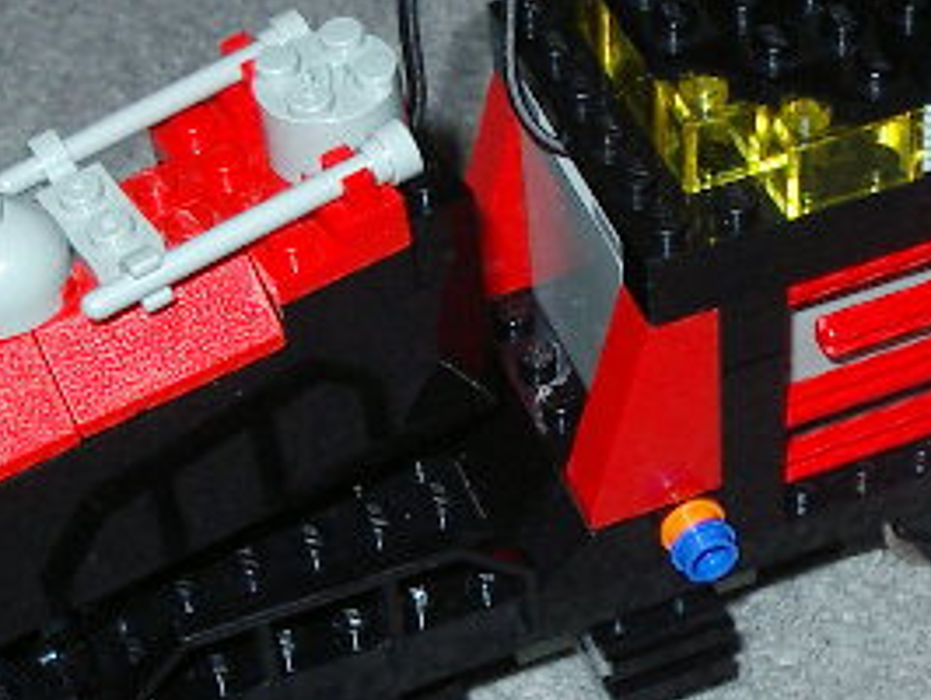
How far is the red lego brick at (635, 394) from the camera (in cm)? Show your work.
Endpoints: (683, 317), (632, 519)
Actual size ≈ 2.3 cm
Apparent size = √((683 - 632)² + (519 - 317)²) = 208 px
Focal length ≈ 2460 px
Depth = focal length × actual size / apparent size = 2460 × 2.3 / 208 = 27.2 cm
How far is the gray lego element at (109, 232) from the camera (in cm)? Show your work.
Endpoints: (84, 165), (144, 307)
Actual size ≈ 1.7 cm
Apparent size = √((144 - 84)² + (307 - 165)²) = 154 px
Depth = focal length × actual size / apparent size = 2460 × 1.7 / 154 = 27.2 cm
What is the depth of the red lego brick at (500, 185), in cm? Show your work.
Endpoints: (498, 77), (498, 297)
Actual size ≈ 2.7 cm
Apparent size = 297 - 77 = 220 px
Depth = focal length × actual size / apparent size = 2460 × 2.7 / 220 = 30.2 cm
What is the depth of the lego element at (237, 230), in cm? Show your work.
Endpoints: (95, 321), (416, 142)
Actual size ≈ 3.9 cm
Apparent size = √((416 - 95)² + (321 - 142)²) = 368 px
Depth = focal length × actual size / apparent size = 2460 × 3.9 / 368 = 26.1 cm
